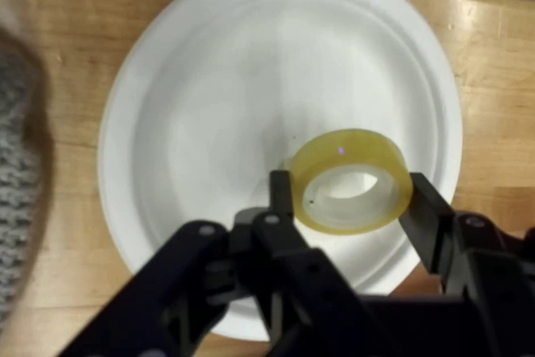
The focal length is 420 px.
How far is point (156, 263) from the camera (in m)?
0.10
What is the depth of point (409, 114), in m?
0.18
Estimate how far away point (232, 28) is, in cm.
15.4
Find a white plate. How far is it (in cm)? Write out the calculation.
Position in the image: (249, 61)
Opposite edges: (99, 138), (446, 58)
Span in the image = sqrt((446 - 99)**2 + (138 - 58)**2) = 356 px
Physical span ~ 14.2 cm
Distance = focal length * physical span / span in the image = 420 * 14.2 / 356 = 16.8 cm
